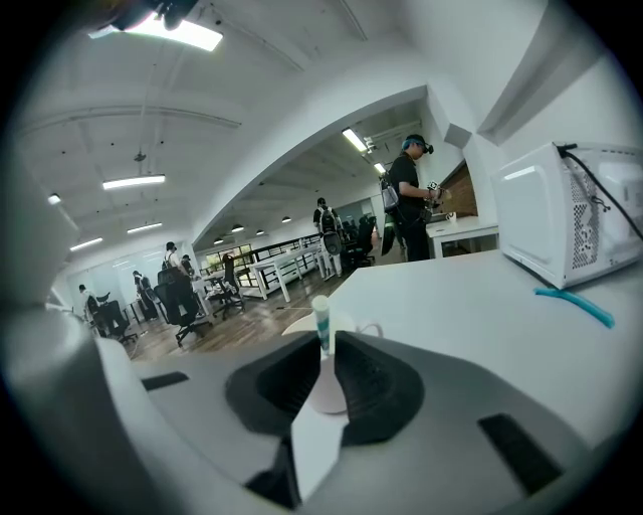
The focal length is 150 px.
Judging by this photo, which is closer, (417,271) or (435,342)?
(435,342)

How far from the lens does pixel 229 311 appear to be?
2555mm

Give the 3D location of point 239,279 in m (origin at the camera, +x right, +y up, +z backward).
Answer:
(-2.365, -0.614, -3.845)

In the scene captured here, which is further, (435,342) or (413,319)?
(413,319)

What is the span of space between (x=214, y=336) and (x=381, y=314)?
7.910ft

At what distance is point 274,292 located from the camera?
3108 mm

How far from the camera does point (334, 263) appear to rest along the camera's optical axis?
121.04 inches

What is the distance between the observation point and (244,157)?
2192mm

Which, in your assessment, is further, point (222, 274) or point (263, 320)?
point (222, 274)

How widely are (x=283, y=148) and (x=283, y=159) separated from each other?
16.1 cm

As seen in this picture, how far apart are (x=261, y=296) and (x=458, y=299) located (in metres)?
3.070

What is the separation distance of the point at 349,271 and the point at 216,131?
4048 millimetres

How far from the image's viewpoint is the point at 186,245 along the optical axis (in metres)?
4.164

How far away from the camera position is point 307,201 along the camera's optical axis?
455.8 centimetres

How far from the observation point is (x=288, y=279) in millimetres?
3557

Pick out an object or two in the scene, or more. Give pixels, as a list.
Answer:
- cup (299,324)

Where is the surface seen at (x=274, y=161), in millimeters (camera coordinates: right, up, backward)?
(-713, 1351, -1882)

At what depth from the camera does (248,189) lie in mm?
2491
